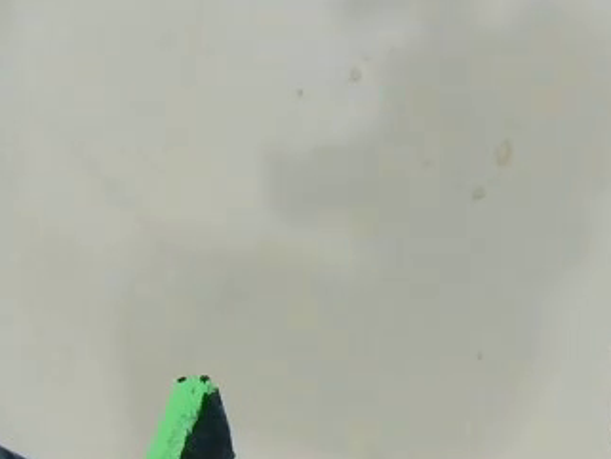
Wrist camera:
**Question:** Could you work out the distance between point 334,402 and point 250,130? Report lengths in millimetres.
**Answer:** 155 millimetres

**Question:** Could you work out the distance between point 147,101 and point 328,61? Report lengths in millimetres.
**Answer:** 88 millimetres

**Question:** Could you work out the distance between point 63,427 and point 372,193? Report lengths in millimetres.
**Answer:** 239 millimetres

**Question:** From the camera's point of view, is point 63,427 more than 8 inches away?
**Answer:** yes

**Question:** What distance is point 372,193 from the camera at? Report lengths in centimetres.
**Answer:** 32.7 centimetres

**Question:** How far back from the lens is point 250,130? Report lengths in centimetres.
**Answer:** 32.2 centimetres

